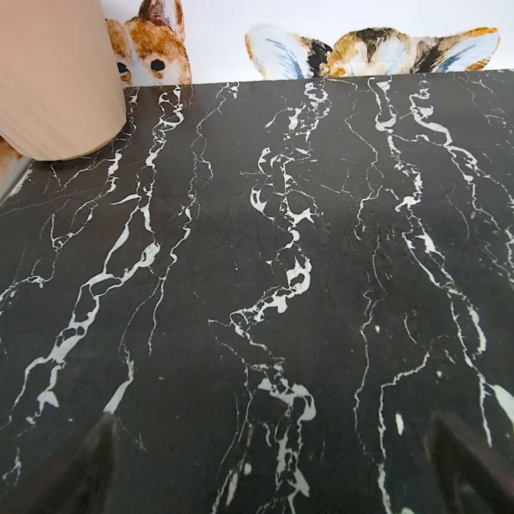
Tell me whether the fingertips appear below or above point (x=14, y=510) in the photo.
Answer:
above
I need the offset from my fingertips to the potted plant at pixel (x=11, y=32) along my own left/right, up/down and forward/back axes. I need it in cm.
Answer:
17.6 centimeters to the left, 11.4 centimeters up, 18.6 centimeters forward
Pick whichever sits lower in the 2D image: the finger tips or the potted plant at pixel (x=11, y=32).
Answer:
the finger tips
